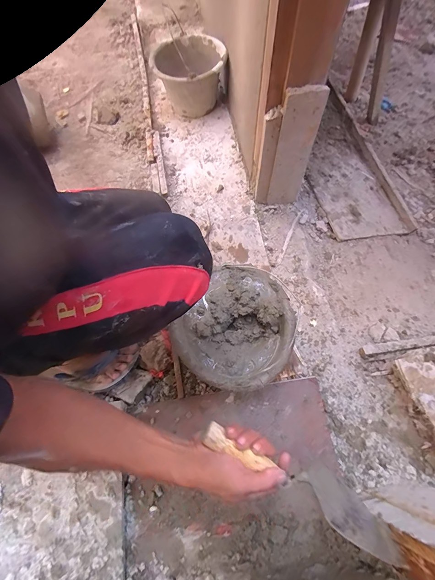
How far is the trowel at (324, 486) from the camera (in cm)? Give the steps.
Endpoints: (206, 427), (403, 559)
Real size ≈ 31.5 cm
Apparent size = √((403 - 206)² + (559 - 427)²) = 237 px
Focal length ≈ 290 px
Distance from the camera = focal length × real size / apparent size = 290 × 31.5 / 237 = 38.5 cm
